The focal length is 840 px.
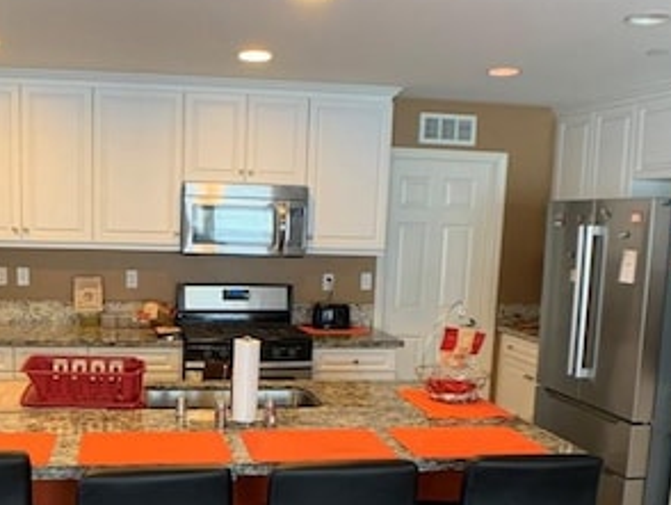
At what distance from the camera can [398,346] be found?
210 inches

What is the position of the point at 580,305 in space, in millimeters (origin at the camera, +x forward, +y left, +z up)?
(4673, -1288, -297)

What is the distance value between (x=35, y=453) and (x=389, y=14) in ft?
7.07

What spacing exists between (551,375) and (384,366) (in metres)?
0.98

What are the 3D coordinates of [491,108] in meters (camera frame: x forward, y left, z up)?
(6.04, -1.03, 0.94)

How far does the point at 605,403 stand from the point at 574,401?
0.97ft

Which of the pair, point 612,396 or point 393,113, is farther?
point 393,113

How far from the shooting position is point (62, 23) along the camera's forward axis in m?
3.65

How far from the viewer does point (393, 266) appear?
19.4 ft

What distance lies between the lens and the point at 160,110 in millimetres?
5071

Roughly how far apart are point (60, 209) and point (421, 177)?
2.43 m

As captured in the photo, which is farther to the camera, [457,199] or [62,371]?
[457,199]

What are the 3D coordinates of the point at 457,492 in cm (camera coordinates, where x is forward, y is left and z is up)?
(311, -45, -89)

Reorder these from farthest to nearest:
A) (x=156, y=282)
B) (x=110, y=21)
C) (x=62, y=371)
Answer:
(x=156, y=282) > (x=110, y=21) > (x=62, y=371)

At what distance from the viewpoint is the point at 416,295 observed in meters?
5.97

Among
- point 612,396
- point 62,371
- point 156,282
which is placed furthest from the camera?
point 156,282

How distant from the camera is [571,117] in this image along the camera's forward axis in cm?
584

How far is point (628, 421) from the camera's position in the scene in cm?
428

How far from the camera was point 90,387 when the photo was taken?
119 inches

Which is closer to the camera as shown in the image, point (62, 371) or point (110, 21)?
point (62, 371)

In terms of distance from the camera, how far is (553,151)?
6148 millimetres

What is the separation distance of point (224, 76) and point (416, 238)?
177 cm

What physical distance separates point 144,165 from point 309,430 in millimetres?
2692
